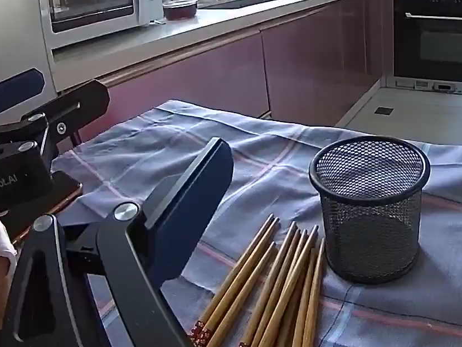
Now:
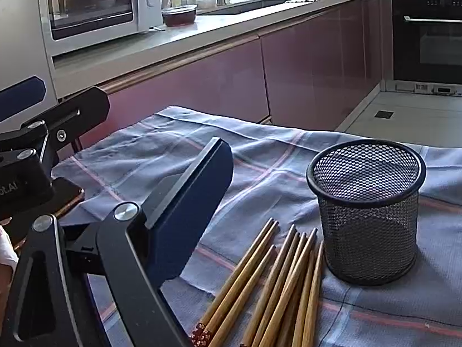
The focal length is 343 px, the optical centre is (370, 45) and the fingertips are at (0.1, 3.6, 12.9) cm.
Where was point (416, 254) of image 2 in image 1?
[418, 252]
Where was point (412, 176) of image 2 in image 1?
[415, 174]
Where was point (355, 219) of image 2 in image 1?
[358, 217]
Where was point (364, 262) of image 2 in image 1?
[366, 260]
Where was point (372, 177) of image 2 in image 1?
[375, 174]
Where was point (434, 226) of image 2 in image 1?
[436, 224]
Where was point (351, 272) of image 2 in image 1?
[352, 270]
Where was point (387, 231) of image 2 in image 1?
[389, 229]
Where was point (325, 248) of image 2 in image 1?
[326, 246]
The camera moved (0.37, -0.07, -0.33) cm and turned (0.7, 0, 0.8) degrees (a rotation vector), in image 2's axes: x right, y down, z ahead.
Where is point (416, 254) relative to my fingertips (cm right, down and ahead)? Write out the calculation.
Same point in image 1: (418, 252)
Lens distortion: too large to triangulate
Depth ≈ 26.2 cm
Right of the camera ≈ 4.1 cm
Down from the camera ≈ 18.5 cm
Offset = (right, down, depth) − fingertips = (4.1, 18.5, 26.2) − (0.1, 3.6, 12.9) = (4.0, 14.9, 13.3) cm
Between the fingers? no
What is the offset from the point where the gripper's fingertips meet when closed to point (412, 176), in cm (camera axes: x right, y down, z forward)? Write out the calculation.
Same point in image 1: (415, 174)
Lens distortion: small
Corrected for the turn = (415, 174) rotated by (-0.7, 0, -0.8) degrees = (417, 178)
Shift in x = 417 − 412 = 5 px, too small to triangulate
Depth ≈ 25.9 cm
Right of the camera ≈ 3.4 cm
Down from the camera ≈ 10.5 cm
Offset = (right, down, depth) − fingertips = (3.4, 10.5, 25.9) − (0.1, 3.6, 12.9) = (3.3, 6.9, 13.0) cm
Between the fingers? no
